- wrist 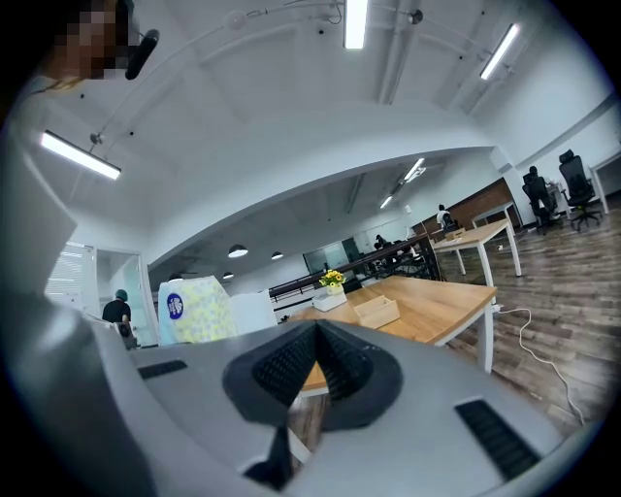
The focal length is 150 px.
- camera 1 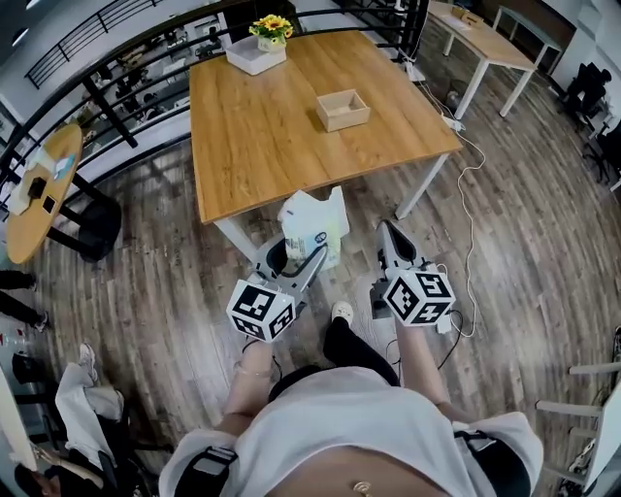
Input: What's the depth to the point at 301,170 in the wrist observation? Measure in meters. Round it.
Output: around 1.8 m
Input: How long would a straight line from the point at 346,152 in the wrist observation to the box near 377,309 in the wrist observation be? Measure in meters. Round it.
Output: around 2.1 m
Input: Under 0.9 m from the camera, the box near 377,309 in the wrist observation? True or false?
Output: true
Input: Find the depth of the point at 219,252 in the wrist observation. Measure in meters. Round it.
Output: around 5.9 m
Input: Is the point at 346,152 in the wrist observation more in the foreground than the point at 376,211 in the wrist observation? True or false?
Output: true
